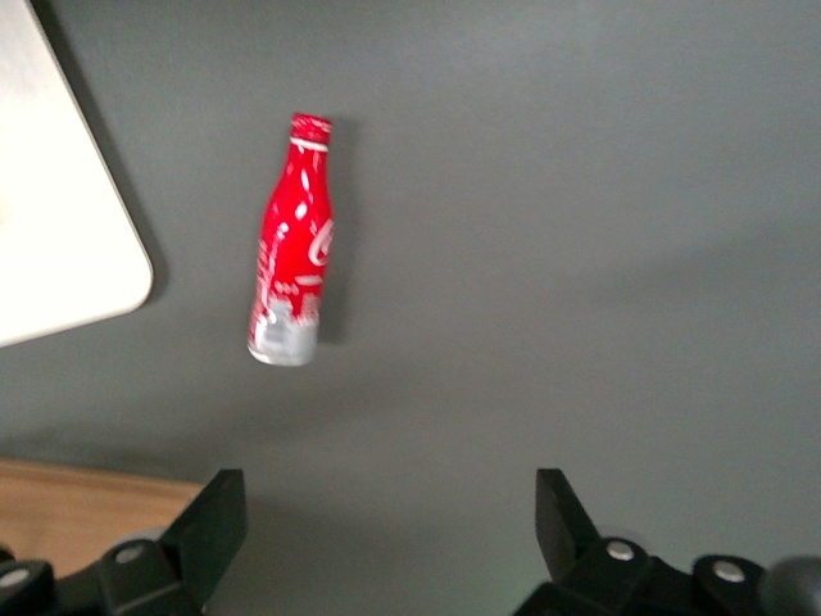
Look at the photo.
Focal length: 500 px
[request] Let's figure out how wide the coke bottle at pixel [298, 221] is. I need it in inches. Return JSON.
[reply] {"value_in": 2.0}
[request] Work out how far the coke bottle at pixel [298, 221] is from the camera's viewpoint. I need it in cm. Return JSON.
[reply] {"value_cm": 34.8}
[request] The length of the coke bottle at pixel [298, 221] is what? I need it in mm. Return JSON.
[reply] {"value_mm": 183}
